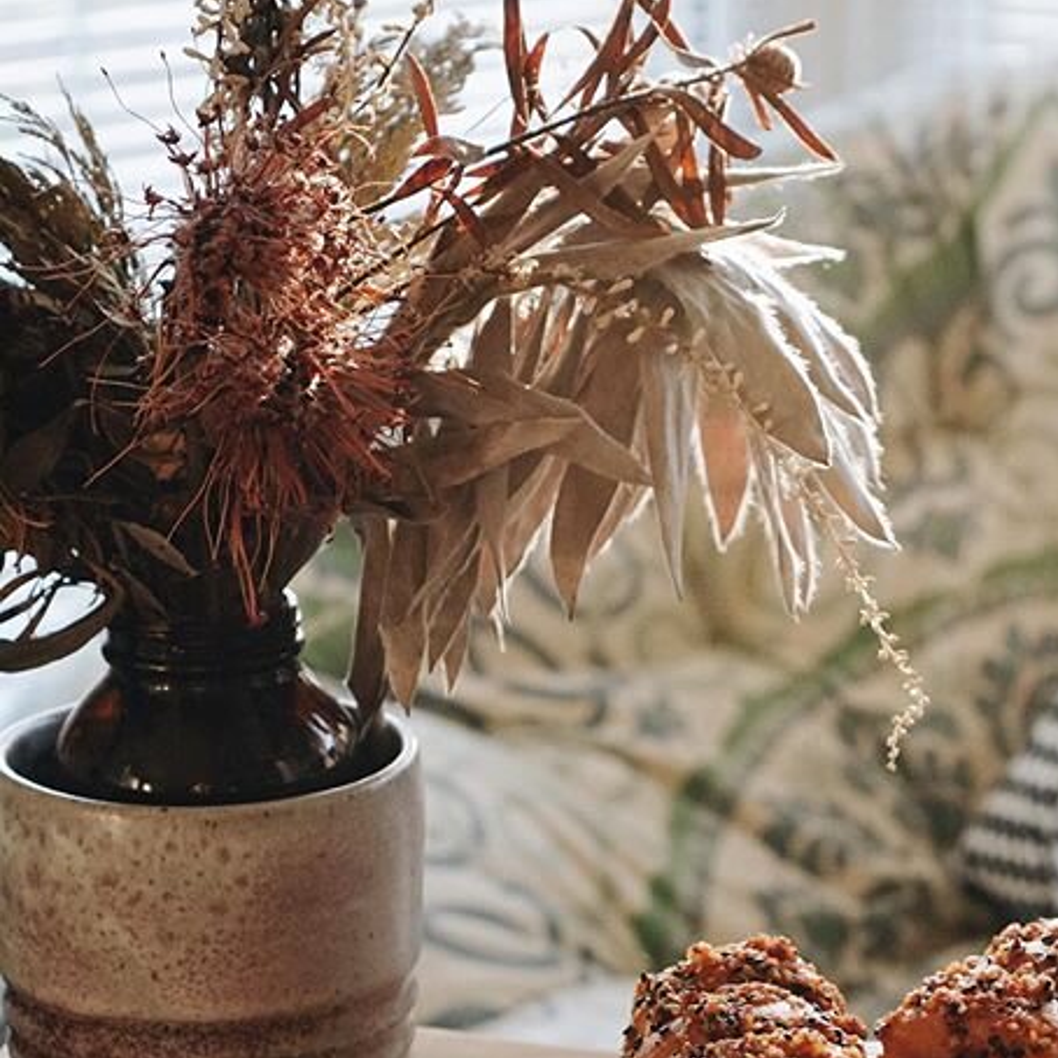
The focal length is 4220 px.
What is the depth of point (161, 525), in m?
1.20
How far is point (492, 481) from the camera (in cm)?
119.1
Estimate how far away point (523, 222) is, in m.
1.20
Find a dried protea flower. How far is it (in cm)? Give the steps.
Pixel: (269, 348)
Edges: (250, 604), (278, 124)
Size in the image = √((278 - 250)² + (604 - 124)²) = 481 px
Real size ≈ 13.0 cm
Distance = focal length · real size / size in the image = 4220 · 13.0 / 481 = 114.1 cm
